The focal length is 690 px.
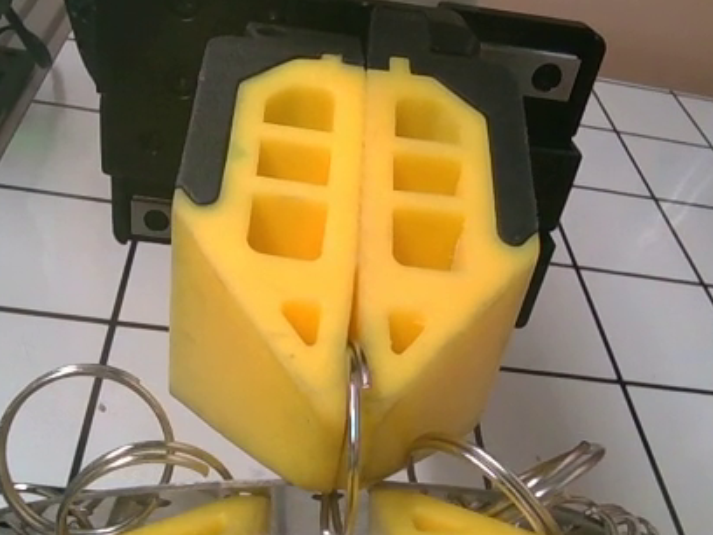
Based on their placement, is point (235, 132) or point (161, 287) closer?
point (235, 132)

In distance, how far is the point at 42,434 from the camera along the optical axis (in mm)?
310

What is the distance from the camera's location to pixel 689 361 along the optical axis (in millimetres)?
455

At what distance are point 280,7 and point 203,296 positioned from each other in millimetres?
65

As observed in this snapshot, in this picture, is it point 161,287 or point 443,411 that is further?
point 161,287

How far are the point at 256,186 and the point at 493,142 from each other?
0.038 metres

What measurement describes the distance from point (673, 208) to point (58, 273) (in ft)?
1.565

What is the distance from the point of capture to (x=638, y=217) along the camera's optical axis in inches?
22.18

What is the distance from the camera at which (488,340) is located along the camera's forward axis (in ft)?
0.306

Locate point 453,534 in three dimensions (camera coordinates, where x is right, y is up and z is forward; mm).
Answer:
(11, -30, 77)

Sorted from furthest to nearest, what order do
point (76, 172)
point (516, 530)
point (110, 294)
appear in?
point (76, 172) > point (110, 294) > point (516, 530)

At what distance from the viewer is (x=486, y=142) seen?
10.7cm

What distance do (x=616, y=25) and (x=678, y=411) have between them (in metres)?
0.483

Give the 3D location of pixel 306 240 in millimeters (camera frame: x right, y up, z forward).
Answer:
(-7, 4, 96)

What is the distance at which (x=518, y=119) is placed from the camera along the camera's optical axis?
111 millimetres

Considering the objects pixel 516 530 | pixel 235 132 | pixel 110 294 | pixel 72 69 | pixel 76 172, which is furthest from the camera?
pixel 72 69

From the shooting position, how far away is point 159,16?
5.04 inches

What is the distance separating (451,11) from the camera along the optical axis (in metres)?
0.133

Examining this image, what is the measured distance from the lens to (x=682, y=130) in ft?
2.284

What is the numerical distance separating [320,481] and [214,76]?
6.3cm

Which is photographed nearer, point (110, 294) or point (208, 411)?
point (208, 411)

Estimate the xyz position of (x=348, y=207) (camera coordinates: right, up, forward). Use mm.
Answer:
(-1, 8, 94)

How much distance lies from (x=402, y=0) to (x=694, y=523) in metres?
0.332
